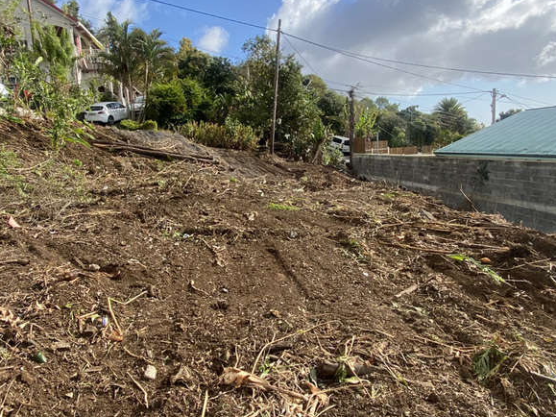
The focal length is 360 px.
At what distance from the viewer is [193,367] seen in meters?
1.80

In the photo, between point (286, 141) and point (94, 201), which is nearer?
point (94, 201)

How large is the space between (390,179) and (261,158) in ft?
12.6

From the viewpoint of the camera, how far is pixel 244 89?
14.6m

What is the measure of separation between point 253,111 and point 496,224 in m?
10.7

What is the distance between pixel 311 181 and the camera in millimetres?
8812

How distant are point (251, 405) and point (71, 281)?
1.54 m

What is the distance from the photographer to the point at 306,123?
13781mm

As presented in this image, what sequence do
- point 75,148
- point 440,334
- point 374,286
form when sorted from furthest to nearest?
point 75,148 → point 374,286 → point 440,334

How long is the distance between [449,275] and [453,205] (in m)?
5.52

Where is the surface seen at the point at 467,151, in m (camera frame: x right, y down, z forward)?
(5.41, -1.68, 10.73)

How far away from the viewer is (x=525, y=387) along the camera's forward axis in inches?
70.5

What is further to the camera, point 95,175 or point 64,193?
point 95,175

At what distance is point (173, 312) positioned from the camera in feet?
7.44

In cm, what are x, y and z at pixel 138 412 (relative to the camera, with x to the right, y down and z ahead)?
(-60, 87, 154)

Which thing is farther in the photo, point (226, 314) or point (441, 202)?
point (441, 202)

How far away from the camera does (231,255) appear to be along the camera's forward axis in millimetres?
3156

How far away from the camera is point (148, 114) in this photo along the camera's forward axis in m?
16.7

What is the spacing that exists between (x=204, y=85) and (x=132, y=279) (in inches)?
854

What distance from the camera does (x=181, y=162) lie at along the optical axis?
8.05 meters

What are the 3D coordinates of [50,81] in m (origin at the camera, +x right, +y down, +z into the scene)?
(-3.55, -1.98, 5.47)

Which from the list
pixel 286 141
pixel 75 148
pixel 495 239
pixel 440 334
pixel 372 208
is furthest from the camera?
pixel 286 141

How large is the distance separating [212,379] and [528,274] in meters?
2.80
